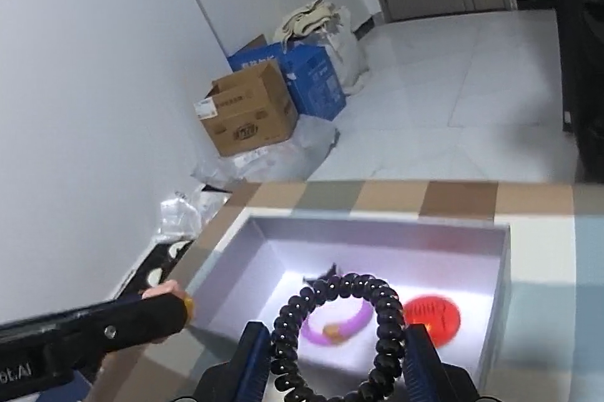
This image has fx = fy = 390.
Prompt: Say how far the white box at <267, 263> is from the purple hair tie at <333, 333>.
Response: 8.5 cm

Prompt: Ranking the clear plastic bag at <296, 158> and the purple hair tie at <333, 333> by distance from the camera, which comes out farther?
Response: the clear plastic bag

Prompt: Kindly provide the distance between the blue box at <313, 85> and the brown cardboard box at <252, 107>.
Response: 30.7 cm

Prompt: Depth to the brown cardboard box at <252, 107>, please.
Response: 108.6 cm

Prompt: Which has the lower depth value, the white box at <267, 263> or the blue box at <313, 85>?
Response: the white box

